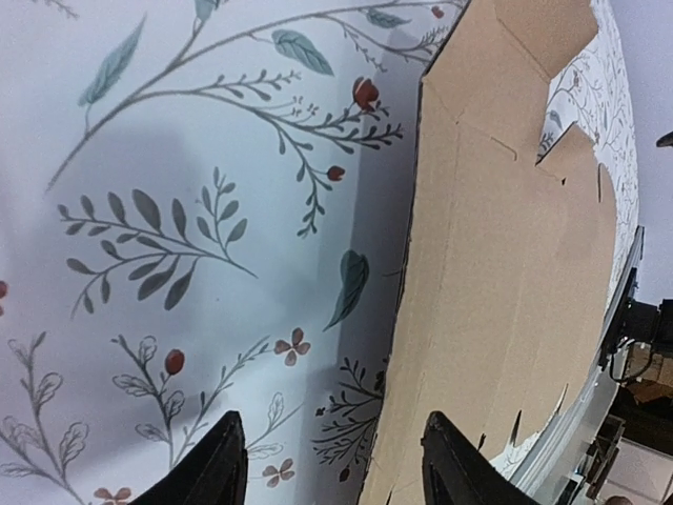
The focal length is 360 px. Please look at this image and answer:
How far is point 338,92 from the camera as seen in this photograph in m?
0.109

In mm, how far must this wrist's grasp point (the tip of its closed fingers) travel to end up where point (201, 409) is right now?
41

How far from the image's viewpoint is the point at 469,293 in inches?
5.95

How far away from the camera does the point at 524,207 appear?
17.4cm

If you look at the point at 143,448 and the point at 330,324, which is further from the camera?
the point at 330,324

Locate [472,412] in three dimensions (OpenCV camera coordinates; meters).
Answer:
(0.079, 0.095, 0.179)

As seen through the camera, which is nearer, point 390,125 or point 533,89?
point 390,125

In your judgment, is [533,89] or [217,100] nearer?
[217,100]

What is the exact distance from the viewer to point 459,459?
67 mm

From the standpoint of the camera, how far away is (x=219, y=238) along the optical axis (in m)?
0.095

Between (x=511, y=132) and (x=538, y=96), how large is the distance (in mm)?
39

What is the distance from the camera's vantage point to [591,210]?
0.246 m

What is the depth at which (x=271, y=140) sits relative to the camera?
0.324 ft

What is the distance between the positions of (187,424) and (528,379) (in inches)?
9.02

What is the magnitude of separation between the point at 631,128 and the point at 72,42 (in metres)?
0.627

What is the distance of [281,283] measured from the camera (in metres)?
0.108

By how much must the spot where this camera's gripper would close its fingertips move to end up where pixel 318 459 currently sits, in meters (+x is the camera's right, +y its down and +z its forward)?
(-0.007, 0.034, 0.035)

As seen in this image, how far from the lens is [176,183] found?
0.086 m

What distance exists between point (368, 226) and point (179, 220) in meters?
0.064

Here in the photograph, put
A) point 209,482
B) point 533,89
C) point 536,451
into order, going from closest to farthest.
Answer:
point 209,482, point 533,89, point 536,451

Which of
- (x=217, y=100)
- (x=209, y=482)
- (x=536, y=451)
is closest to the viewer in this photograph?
(x=209, y=482)

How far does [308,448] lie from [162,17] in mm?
152

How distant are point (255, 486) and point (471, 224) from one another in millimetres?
137

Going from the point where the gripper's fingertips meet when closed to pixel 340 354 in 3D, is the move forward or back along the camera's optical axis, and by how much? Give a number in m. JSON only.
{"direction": "forward", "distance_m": 0.032}

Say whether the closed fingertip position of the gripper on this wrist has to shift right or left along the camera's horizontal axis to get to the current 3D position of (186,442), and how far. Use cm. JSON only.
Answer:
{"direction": "left", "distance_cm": 4.7}

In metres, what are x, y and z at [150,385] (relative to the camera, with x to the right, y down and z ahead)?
(-0.052, 0.040, 0.088)

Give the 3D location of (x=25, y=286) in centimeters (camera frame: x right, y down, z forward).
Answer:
(-7.7, 1.0, 6.6)
